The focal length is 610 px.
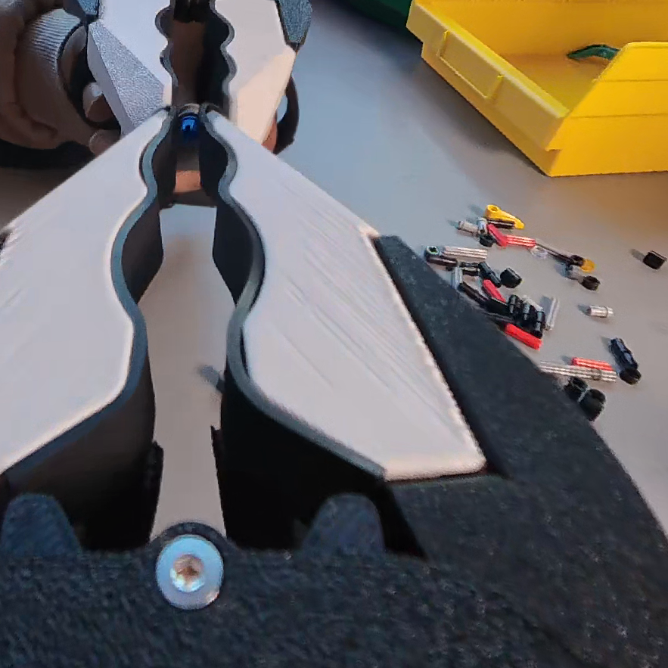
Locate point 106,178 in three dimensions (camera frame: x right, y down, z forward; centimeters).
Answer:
(-4.0, -2.7, 9.9)

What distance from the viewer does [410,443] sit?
2.93 inches

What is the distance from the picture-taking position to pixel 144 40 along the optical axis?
0.161 m

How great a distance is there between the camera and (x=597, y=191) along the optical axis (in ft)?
1.434

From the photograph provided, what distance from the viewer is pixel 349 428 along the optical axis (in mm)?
74

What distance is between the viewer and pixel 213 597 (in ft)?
0.188

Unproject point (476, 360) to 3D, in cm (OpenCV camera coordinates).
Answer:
(1.6, 0.2, 8.4)

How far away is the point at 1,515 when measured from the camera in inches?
2.42

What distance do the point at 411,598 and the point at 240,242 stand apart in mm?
57

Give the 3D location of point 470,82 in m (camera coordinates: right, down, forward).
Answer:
(0.099, -0.188, 0.455)

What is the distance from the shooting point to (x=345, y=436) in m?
0.073

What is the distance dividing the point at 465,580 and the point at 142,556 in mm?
27

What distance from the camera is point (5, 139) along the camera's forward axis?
0.315 m

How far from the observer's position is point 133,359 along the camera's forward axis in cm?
7.5
